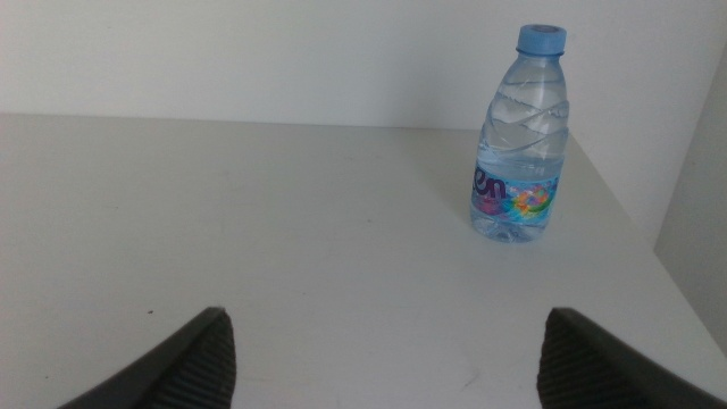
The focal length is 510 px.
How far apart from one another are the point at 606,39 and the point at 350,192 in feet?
1.06

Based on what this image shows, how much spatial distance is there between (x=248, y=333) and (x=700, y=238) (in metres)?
0.52

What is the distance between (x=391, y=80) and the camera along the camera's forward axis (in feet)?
1.98

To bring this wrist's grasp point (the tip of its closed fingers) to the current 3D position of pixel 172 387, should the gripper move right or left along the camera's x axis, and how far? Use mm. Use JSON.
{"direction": "left", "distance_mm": 38}

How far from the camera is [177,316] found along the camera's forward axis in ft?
1.16

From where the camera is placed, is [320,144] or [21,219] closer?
[21,219]

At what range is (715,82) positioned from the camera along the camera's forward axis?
56.1 centimetres

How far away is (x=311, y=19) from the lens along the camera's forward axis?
570 millimetres

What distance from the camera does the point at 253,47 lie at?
1.936 feet

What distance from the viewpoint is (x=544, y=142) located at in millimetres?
382

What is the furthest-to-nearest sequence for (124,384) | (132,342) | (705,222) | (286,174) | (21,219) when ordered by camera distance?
(705,222)
(286,174)
(21,219)
(132,342)
(124,384)

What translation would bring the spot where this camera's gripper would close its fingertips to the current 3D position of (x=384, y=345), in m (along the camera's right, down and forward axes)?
(0.007, 0.060, 0.215)

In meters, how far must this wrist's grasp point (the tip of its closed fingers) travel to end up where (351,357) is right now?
0.22

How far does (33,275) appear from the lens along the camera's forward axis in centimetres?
38.6

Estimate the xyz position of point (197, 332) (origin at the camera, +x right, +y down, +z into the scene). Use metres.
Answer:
(-0.032, 0.025, 0.100)

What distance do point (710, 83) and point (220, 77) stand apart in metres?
0.56

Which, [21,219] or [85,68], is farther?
[85,68]

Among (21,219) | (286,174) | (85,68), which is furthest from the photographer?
(85,68)

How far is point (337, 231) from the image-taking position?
446 millimetres

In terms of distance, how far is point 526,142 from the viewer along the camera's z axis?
1.256 feet

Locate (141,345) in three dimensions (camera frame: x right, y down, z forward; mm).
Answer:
(-142, 90, 330)

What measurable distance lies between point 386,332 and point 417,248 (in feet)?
0.33

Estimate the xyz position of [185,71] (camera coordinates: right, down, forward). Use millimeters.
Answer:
(-211, -158, 611)

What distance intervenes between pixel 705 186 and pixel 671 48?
15.8 cm

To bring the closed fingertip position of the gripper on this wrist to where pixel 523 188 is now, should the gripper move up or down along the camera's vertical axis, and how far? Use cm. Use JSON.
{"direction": "up", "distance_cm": 4.4}

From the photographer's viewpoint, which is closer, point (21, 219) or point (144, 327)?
point (144, 327)

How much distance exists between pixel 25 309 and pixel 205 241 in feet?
0.43
